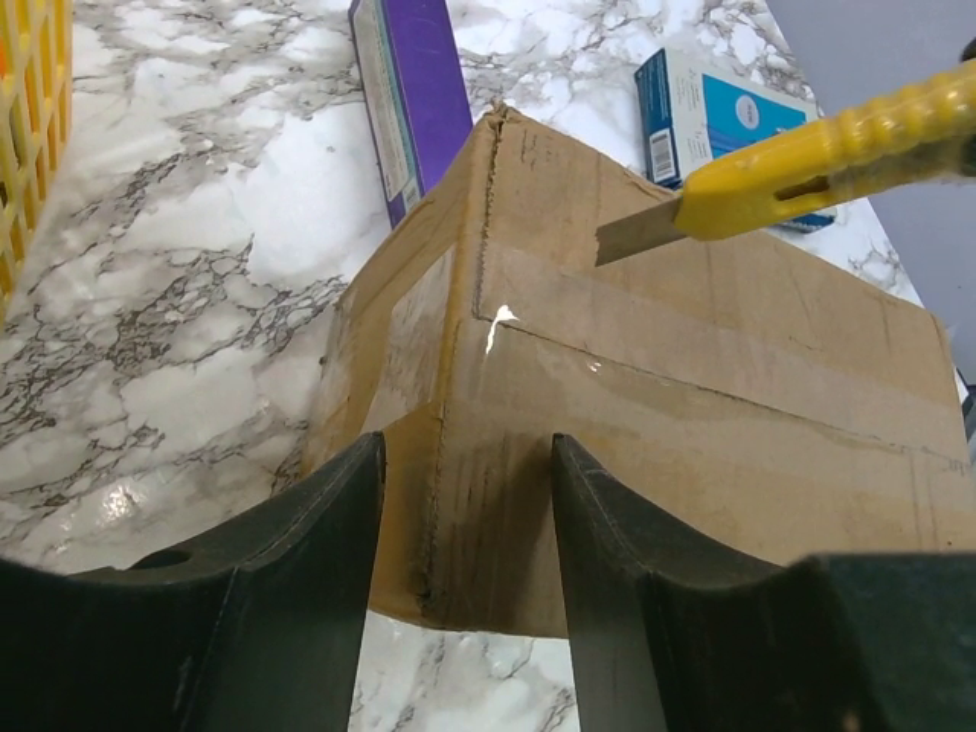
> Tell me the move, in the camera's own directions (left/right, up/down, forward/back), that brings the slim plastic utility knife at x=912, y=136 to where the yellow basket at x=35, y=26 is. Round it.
left 20 centimeters / up 7 centimeters / forward 9 centimeters
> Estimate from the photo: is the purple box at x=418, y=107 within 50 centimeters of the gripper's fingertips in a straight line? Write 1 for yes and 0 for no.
1
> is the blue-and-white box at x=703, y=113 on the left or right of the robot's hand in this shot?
right
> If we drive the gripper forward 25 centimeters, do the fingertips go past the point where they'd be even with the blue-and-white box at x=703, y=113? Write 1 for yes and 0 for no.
0
